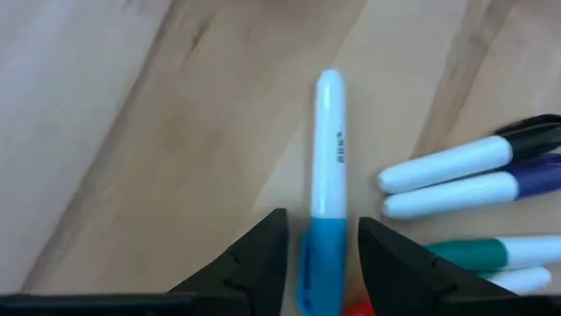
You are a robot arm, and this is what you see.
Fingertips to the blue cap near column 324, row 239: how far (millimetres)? About 8 millimetres straight-line.
